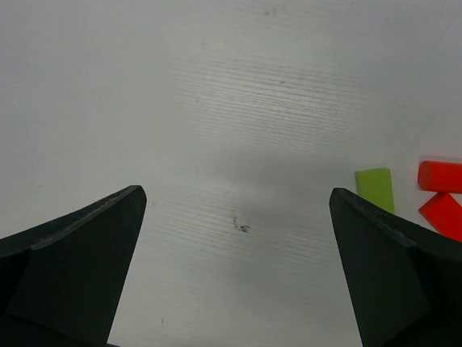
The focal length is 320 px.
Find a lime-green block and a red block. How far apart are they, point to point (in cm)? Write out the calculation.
Lime-green block: at (373, 181), depth ≈ 25.3 cm
Red block: at (448, 177), depth ≈ 23.8 cm
Gap across the image ≈ 5.2 cm
Depth gap = 25.3 − 23.8 = 1.5 cm
Total distance = √(gap across the image² + depth gap²) = √(5.2² + 1.5²) = 5.4 cm
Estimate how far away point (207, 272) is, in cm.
28.2
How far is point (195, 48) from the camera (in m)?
0.27
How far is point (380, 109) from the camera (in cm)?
26.1
